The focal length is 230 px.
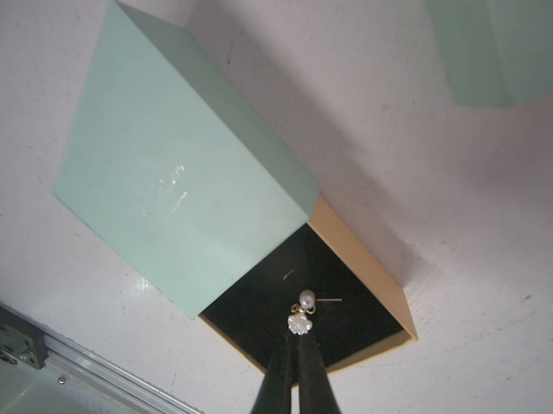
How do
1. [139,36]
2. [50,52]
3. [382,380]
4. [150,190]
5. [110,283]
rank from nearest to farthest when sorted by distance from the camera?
[139,36], [150,190], [50,52], [382,380], [110,283]

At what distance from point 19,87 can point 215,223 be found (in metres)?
0.15

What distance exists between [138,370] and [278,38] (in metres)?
0.29

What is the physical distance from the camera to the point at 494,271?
11.3 centimetres

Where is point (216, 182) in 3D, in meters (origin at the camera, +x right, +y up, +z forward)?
(-0.024, 0.009, 0.090)

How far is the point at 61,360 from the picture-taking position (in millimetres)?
259

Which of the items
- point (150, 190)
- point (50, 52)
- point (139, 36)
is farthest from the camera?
point (50, 52)

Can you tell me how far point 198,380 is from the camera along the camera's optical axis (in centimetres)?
20.8

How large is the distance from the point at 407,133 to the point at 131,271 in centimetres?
19.7

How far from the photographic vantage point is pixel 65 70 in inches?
4.78

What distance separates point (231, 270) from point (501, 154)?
11.9 cm

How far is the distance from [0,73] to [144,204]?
0.422 feet

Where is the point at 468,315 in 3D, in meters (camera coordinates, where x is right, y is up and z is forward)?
(0.101, -0.054, 0.125)

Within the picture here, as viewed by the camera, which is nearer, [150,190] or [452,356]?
[150,190]

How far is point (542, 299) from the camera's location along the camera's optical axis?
0.11 metres

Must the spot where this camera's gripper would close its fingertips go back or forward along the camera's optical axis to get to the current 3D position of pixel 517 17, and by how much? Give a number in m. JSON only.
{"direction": "back", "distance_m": 0.038}

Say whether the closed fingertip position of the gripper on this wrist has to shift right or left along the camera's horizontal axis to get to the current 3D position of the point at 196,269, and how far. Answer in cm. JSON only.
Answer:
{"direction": "left", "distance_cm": 4.0}

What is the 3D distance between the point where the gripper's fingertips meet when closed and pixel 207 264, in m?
0.05

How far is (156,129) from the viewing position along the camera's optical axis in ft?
0.29

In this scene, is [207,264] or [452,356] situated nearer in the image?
[207,264]

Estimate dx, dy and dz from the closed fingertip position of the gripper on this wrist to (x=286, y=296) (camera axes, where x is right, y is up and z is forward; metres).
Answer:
(0.003, 0.006, 0.037)

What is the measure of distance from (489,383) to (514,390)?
13 millimetres

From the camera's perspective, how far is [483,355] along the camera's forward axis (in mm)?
132

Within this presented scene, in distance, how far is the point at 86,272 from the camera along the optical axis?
18.7 cm

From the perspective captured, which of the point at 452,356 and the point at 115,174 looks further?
the point at 452,356

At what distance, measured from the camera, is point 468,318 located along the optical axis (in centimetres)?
12.5

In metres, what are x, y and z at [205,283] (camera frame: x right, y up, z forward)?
(-0.034, -0.035, 0.110)
